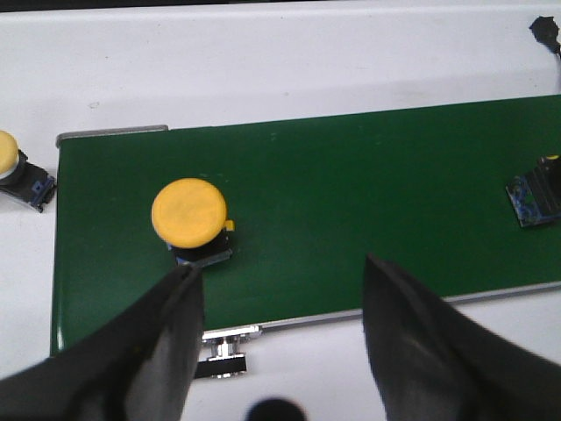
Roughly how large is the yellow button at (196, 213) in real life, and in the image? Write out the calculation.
Real span ≈ 4.0 cm
Endpoints: (152, 213), (226, 213)
Apparent span = 226 − 152 = 74 px
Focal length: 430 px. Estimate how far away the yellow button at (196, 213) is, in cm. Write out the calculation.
Depth = focal length × real span / apparent span = 430 × 4.0 / 74 = 23.2 cm
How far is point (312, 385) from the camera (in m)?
0.33
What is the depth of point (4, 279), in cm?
33.9
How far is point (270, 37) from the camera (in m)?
0.45
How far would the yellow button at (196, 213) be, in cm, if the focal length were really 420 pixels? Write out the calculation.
Depth = focal length × real span / apparent span = 420 × 4.0 / 74 = 22.7 cm
